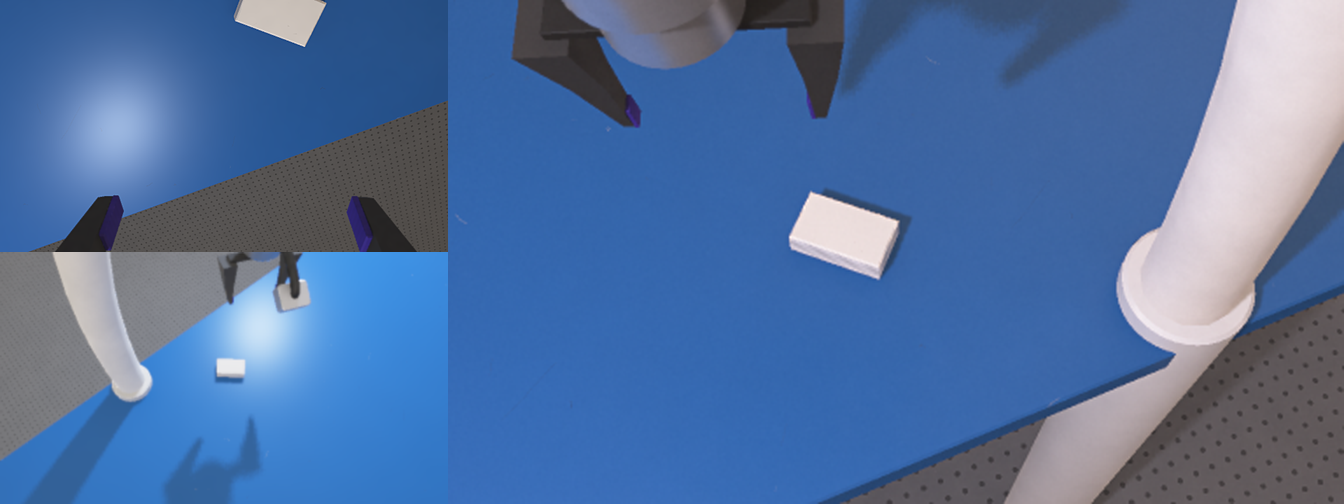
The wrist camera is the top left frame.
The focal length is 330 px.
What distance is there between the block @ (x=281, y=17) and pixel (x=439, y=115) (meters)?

1.362 meters

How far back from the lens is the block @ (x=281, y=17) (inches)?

10.8 inches

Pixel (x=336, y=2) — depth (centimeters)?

28.9 centimeters

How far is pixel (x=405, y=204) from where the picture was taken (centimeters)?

159.6 centimeters

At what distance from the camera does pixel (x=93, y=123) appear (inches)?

13.3 inches

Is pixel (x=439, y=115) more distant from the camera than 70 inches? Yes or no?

no

